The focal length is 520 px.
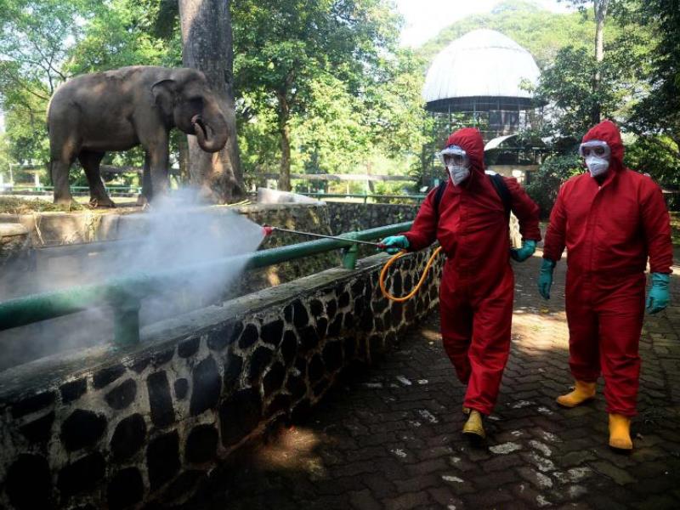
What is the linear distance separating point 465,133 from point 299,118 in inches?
541

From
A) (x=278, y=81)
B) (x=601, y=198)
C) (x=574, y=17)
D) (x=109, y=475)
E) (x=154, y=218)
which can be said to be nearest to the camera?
(x=109, y=475)

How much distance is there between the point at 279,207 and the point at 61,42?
18843mm

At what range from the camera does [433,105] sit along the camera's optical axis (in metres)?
31.6

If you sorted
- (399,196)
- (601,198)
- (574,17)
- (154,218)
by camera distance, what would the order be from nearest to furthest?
1. (601,198)
2. (154,218)
3. (399,196)
4. (574,17)

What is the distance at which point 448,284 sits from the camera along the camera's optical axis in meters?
3.26

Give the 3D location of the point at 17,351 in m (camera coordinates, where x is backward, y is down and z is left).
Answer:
(-3.24, 0.60, 1.99)

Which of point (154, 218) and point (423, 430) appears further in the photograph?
point (154, 218)

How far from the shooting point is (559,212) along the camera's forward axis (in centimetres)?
344

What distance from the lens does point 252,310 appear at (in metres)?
2.82

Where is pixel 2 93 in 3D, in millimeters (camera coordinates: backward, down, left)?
(-22297, -6848, 14328)

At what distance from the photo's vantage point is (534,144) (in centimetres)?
2095

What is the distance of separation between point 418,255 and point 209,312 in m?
3.06

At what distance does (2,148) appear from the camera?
1633 inches

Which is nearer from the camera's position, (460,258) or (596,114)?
(460,258)

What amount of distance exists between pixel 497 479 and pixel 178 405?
161 centimetres

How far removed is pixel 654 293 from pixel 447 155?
4.72ft

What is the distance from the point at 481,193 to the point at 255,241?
2.89m

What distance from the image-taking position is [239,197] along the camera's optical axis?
750 centimetres

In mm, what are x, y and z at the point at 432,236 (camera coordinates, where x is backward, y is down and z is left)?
(-3455, -120, -608)

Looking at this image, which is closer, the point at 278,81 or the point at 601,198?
the point at 601,198

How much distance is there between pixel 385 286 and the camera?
4.57 metres

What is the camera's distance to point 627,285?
3025 millimetres
